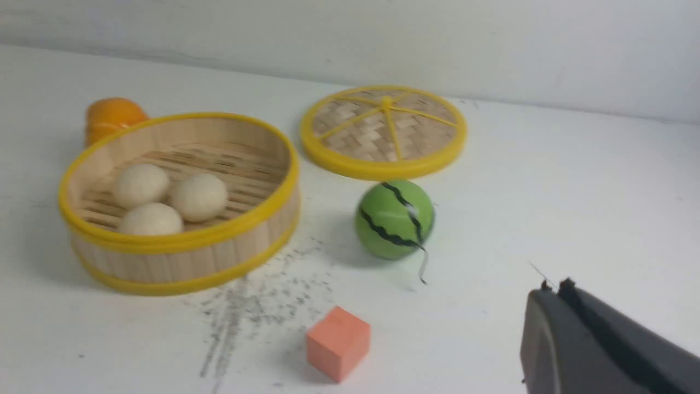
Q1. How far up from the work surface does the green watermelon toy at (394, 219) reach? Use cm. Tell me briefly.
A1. It's 7.6 centimeters tall.

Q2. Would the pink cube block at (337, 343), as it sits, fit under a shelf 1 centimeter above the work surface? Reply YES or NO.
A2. NO.

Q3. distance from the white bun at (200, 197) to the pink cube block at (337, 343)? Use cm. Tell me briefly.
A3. approx 19.8 centimeters

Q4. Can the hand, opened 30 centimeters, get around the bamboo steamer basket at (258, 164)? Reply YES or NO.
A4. YES.

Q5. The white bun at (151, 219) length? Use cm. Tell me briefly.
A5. 5.0 centimeters, roughly.

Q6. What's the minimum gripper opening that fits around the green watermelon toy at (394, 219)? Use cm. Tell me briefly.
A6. Around 7.4 centimeters across.

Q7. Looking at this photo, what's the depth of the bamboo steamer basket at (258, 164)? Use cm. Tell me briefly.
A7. 56.1 centimeters from the camera.

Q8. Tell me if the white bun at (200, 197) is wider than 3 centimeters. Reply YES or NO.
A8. YES.

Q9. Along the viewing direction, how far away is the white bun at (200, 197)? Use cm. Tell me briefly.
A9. Maybe 46.4 centimeters.

